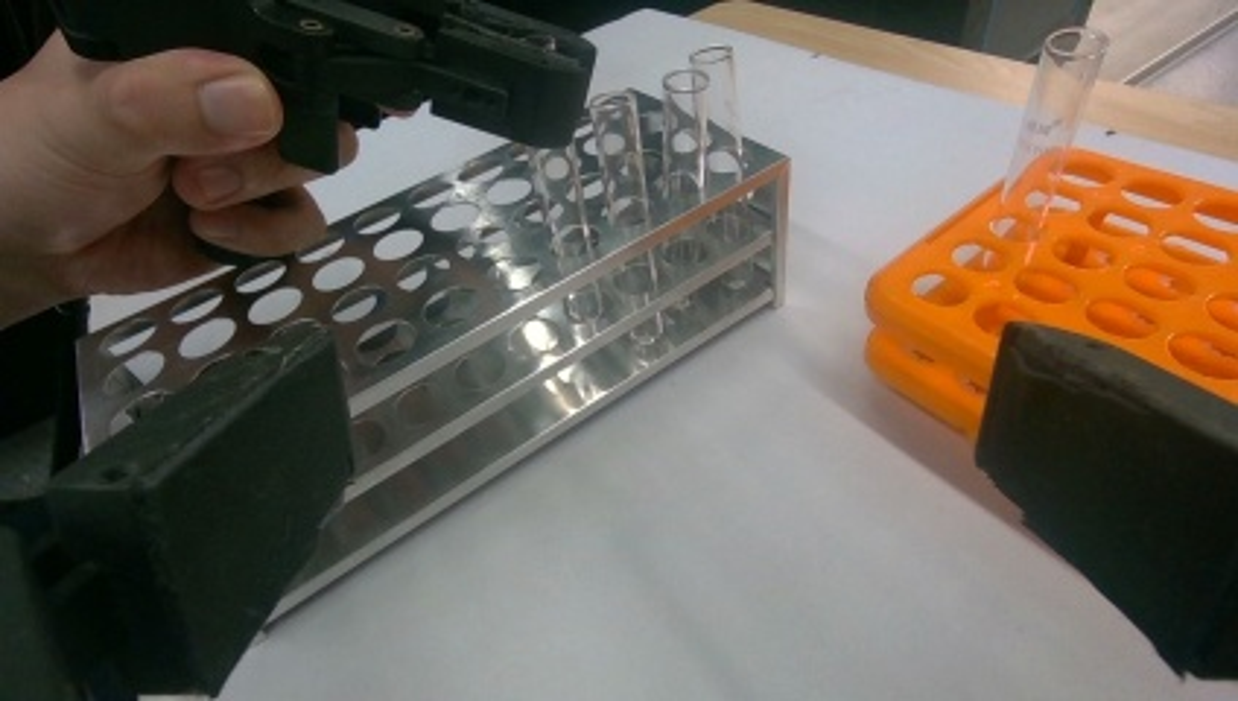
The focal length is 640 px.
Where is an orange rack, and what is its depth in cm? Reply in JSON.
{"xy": [1122, 276], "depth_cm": 20.1}
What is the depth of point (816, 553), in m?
0.203
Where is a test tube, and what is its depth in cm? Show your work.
Pixel: (1073, 54)
Edges: (1022, 123), (1074, 141)
Apparent size = sqrt((1074 - 1022)**2 + (141 - 123)**2) = 55 px
Real size ~ 1.6 cm
Depth = focal length * real size / apparent size = 640 * 1.6 / 55 = 18.6 cm
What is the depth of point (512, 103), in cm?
17.3
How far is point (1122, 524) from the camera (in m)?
0.066
